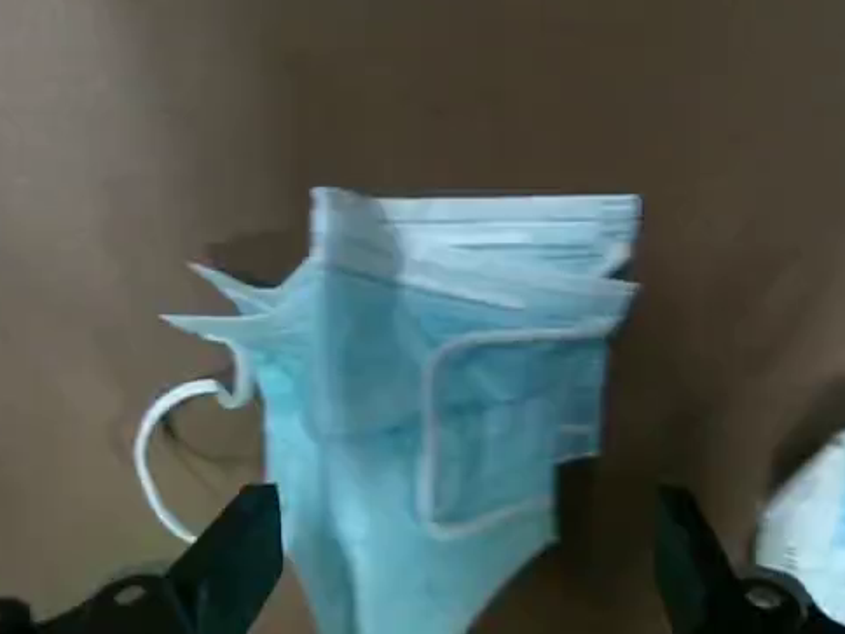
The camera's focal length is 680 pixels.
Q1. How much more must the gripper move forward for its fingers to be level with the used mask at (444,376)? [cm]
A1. 2.4

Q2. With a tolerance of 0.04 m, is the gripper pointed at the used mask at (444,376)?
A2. yes

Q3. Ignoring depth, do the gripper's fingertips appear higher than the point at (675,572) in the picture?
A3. yes

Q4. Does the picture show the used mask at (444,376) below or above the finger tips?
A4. above

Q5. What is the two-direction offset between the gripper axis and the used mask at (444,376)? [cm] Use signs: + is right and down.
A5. [-0.9, -2.3]

